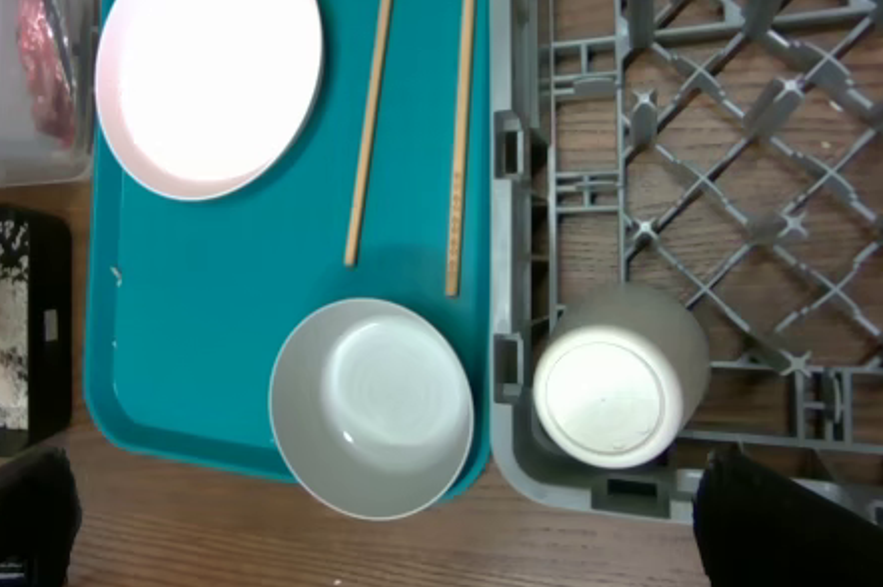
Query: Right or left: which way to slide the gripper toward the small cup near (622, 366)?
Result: right
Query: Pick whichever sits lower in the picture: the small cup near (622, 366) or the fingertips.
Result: the fingertips
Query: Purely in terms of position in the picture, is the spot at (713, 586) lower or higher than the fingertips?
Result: lower
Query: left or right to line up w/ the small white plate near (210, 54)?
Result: left
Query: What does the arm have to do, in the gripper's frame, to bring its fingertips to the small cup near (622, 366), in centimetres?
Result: right: 8.8 centimetres / down: 6.9 centimetres / forward: 12.8 centimetres
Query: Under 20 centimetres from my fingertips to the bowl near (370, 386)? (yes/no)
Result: no
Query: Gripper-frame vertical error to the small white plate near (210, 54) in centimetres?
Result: up: 0.5 centimetres
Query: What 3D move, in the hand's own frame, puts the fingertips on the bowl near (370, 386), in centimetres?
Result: left: 1.0 centimetres / down: 17.0 centimetres / forward: 25.0 centimetres
